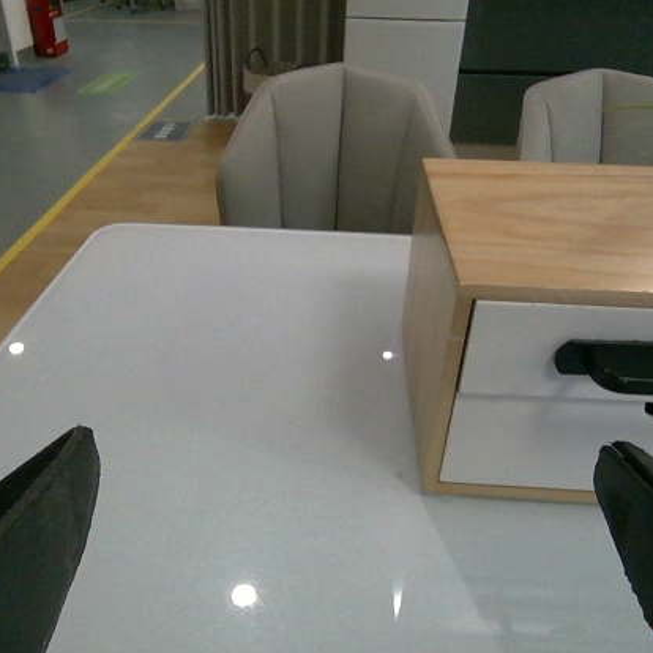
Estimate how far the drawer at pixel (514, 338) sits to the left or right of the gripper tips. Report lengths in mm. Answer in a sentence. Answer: Lining my fingers up with the drawer at pixel (514, 338) takes a sideways move of 147 mm right.
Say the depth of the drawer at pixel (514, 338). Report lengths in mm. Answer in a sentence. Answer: The range from the camera to the drawer at pixel (514, 338) is 428 mm.
